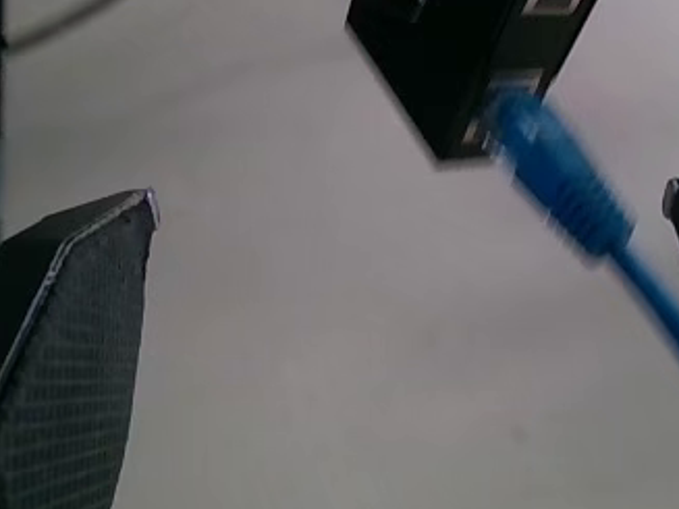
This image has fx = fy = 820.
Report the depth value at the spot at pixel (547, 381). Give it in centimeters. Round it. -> 17 centimeters
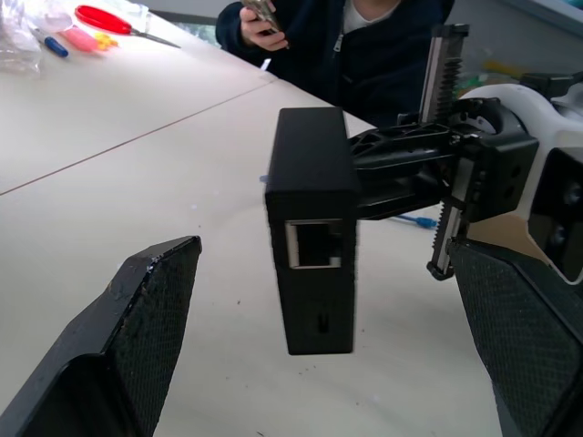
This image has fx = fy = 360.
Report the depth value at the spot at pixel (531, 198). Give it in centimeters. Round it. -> 14 centimeters
